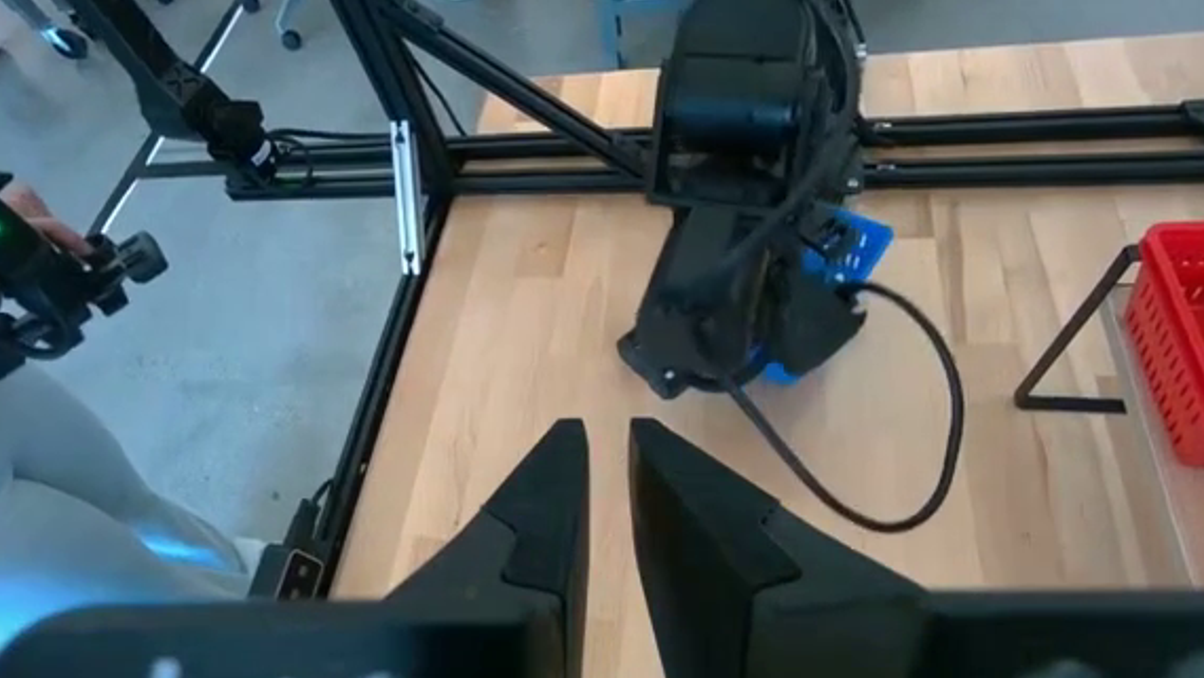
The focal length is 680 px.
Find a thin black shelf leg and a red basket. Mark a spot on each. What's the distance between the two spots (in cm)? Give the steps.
Thin black shelf leg: at (1027, 402), depth ≈ 50.2 cm
Red basket: at (1173, 315), depth ≈ 31.7 cm
Difference in the image plane ≈ 8.8 cm
Depth difference = 50.2 - 31.7 = 18.5 cm
Straight-line distance = sqrt(difference in the image plane^2 + depth difference^2) = sqrt(8.8^2 + 18.5^2) = 20.5 cm
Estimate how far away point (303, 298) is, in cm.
181.8
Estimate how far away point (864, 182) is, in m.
0.631
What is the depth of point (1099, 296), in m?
0.387
